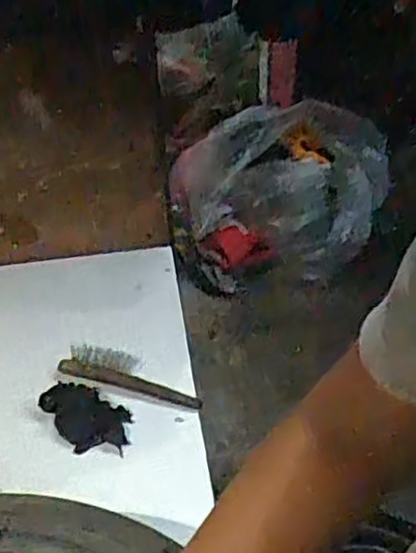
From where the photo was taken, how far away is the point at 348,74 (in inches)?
72.06

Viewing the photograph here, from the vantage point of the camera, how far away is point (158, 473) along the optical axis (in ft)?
2.619

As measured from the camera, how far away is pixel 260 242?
189.2 cm

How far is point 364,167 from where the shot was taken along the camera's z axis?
1910 mm

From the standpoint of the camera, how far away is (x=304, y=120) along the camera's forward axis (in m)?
1.880

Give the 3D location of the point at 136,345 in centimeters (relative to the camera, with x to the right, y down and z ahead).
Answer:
(-10.4, 10.0, 95.7)

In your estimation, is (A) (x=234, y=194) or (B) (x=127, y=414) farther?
(A) (x=234, y=194)

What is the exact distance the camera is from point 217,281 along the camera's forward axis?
1870 millimetres

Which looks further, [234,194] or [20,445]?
[234,194]

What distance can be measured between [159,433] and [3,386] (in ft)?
0.841

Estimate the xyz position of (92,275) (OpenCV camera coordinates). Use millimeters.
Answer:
(-185, -1, 1065)

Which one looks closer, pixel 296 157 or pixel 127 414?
pixel 127 414

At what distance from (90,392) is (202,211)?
1.049 m

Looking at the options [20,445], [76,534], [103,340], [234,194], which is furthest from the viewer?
[234,194]

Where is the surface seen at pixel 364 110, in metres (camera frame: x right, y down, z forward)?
(0.397, -0.419, 1.894)

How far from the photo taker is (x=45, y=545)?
1.764 ft

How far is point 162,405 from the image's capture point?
0.868 metres

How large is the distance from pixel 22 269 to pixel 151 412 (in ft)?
1.159

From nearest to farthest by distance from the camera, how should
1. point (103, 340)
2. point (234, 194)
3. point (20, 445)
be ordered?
point (20, 445) < point (103, 340) < point (234, 194)

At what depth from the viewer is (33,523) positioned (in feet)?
1.830

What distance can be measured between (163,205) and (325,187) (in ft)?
1.412

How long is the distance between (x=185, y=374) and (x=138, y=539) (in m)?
0.378

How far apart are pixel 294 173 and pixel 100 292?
3.074 ft
